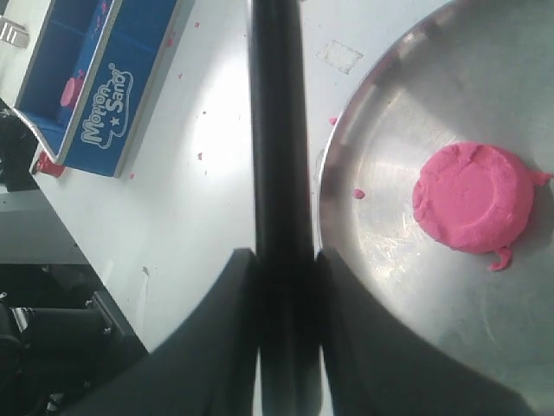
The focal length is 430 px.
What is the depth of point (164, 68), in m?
0.68
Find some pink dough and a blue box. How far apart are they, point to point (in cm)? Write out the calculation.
Pink dough: at (473, 192), depth ≈ 24.4 cm
Blue box: at (106, 42), depth ≈ 65.5 cm
Gap in the image plane ≈ 43.2 cm
Depth gap = 65.5 - 24.4 = 41.1 cm
Straight-line distance = √(gap in the image plane² + depth gap²) = √(43.2² + 41.1²) = 59.6 cm
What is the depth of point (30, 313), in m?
0.52
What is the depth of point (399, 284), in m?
0.29
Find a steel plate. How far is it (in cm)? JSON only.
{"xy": [468, 75], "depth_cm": 28.9}
